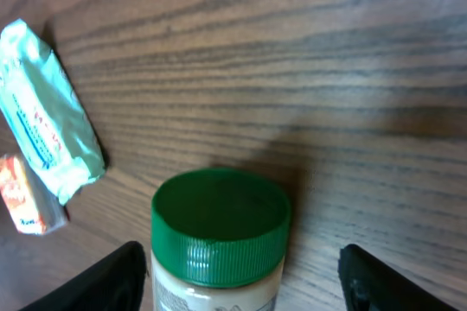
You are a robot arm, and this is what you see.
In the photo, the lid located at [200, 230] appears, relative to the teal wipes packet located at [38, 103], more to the right.
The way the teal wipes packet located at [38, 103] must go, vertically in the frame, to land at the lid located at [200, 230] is down.
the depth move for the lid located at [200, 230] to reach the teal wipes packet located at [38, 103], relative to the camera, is farther
